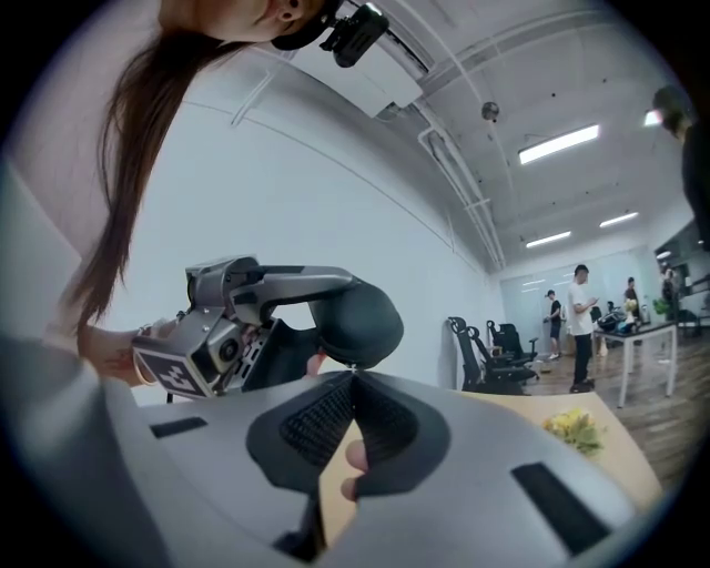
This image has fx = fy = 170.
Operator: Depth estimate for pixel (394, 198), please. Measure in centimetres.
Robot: That's 136.1 cm.
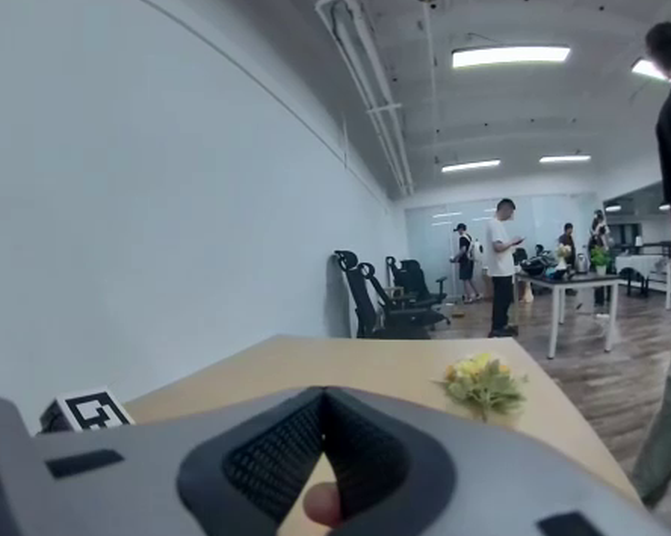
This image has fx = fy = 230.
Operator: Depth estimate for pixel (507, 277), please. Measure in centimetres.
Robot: That's 226.5 cm.
